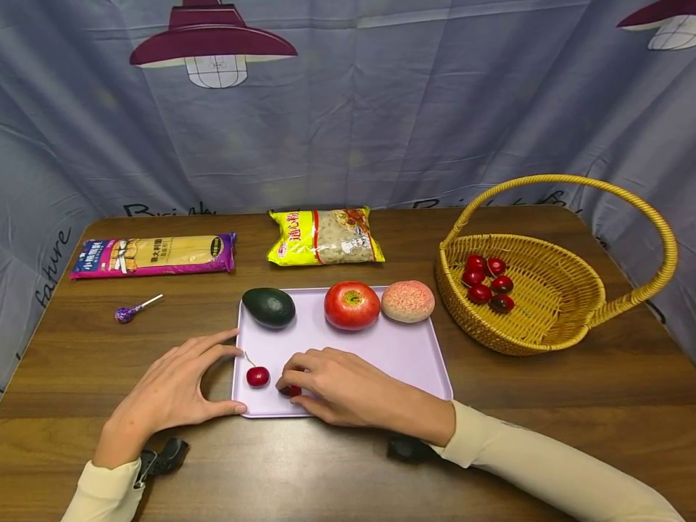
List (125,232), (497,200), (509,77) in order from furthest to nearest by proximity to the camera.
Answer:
(497,200) → (125,232) → (509,77)

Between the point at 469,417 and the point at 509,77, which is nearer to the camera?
the point at 469,417

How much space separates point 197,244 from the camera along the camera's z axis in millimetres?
589

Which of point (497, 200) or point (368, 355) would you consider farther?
point (497, 200)

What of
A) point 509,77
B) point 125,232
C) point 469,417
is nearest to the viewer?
point 469,417

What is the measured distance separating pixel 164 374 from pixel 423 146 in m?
0.56

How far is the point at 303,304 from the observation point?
55.5cm

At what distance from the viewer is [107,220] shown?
2.110 ft

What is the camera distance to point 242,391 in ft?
1.52

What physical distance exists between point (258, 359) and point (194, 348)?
0.10m

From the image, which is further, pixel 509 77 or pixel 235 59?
pixel 509 77

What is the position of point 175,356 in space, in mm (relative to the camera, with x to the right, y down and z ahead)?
(-232, 144, 432)

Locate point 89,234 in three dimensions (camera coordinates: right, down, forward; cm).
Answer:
(-51.8, -6.0, 61.4)

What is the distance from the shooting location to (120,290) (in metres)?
0.54

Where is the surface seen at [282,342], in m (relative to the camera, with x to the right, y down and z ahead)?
(-0.101, 0.140, 0.518)

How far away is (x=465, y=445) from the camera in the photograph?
374mm

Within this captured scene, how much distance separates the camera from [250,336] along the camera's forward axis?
1.697ft

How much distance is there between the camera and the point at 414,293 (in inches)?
20.48

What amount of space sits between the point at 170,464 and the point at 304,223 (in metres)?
0.44

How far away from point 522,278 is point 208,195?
1.932 ft

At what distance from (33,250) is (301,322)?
1.603 ft

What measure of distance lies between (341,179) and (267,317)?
316 mm

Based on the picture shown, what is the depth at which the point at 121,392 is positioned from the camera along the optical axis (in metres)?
0.45
